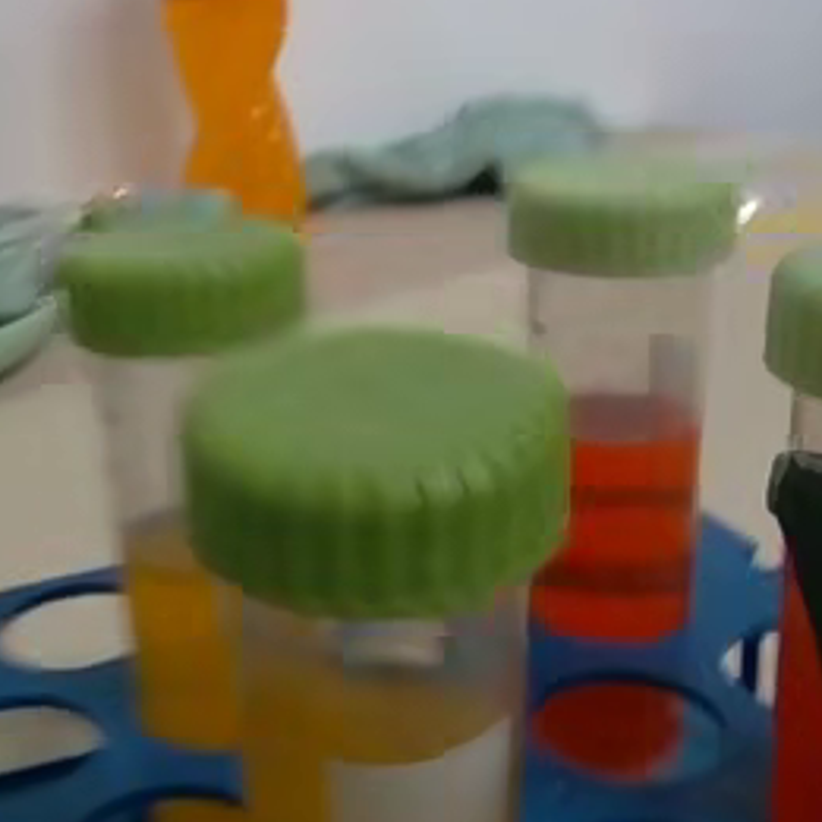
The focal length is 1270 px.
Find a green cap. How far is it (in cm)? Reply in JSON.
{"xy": [379, 477], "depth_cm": 9.8}
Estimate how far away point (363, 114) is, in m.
0.752
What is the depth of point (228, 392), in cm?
11.4
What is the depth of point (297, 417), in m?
0.108
